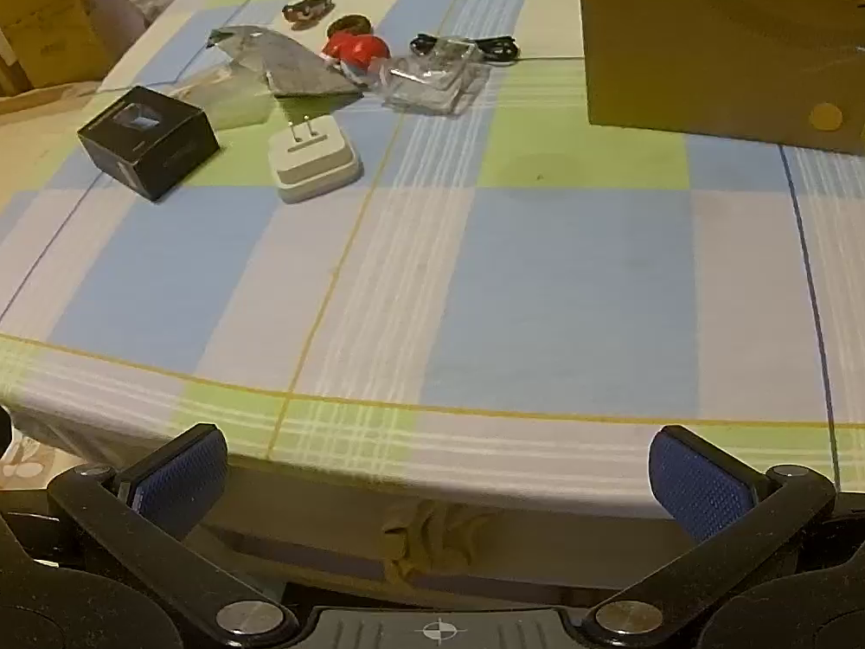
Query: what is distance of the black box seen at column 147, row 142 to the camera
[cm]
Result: 48.8 cm
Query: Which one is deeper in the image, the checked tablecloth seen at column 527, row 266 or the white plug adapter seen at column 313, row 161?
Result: the white plug adapter
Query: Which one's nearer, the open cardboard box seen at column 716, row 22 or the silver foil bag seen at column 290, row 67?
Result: the open cardboard box
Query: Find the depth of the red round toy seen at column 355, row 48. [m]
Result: 0.542 m
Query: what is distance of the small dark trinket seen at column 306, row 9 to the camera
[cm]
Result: 65.3 cm
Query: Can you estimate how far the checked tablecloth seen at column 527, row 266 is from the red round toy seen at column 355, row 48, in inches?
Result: 10.9 in
